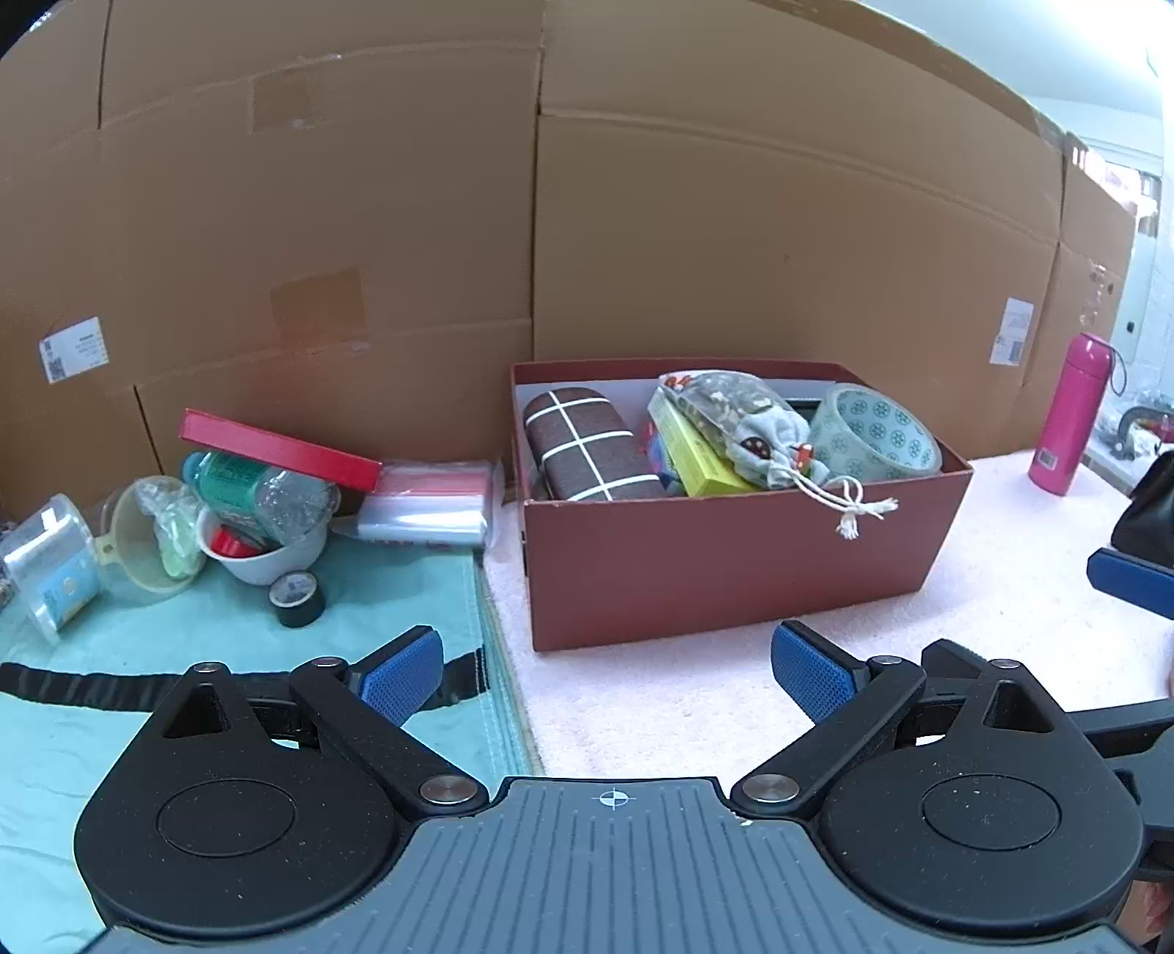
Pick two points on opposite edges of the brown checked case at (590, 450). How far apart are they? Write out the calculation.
Physical size ≈ 6.3 cm
Opposite edges: (539, 471), (632, 433)
Size in the image = √((632 − 539)² + (471 − 433)²) = 100 px
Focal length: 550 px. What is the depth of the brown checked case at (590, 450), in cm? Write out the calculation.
Depth = focal length × physical size ÷ size in the image = 550 × 6.3 ÷ 100 = 34.6 cm
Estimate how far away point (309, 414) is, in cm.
38.3
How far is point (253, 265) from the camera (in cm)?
30.6
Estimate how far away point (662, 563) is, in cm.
28.6
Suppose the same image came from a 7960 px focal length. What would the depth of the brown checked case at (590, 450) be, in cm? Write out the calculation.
Depth = focal length × physical size ÷ size in the image = 7960 × 6.3 ÷ 100 = 501.5 cm
